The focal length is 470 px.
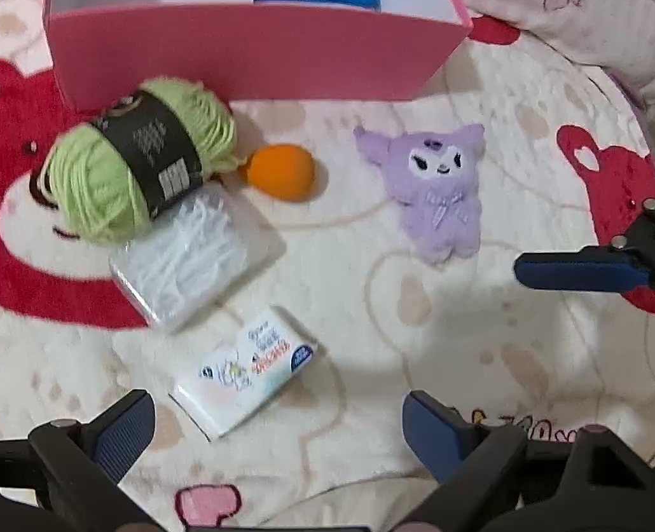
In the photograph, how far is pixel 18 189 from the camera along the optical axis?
0.28 meters

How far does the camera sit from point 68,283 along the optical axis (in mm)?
270

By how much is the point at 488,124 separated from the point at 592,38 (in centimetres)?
22.9

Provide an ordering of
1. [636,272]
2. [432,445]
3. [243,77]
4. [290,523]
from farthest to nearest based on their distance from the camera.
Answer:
[243,77] → [290,523] → [636,272] → [432,445]

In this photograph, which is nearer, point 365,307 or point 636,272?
point 636,272

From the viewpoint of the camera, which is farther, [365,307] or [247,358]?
[365,307]

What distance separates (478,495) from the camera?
69 mm

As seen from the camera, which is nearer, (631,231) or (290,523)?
(631,231)

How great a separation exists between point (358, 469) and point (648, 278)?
211 millimetres

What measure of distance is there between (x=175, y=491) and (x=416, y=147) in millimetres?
290

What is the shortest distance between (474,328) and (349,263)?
110 mm

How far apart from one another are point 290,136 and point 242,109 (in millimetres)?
43

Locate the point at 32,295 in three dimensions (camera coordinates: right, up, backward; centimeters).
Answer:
(-18.6, -1.7, -25.9)

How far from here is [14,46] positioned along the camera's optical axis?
29.8cm

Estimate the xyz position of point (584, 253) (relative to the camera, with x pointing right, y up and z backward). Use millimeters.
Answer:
(107, 6, -177)

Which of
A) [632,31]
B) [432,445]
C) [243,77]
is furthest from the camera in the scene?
[632,31]

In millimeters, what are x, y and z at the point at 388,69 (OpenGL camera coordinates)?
(49, 152, -344)

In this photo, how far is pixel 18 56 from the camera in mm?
298

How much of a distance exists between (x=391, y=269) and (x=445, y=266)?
4.7 cm

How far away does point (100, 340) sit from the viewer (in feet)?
0.87

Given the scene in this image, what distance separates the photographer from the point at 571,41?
47.5cm

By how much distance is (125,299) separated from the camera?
0.28 metres

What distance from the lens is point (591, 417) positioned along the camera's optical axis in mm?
364
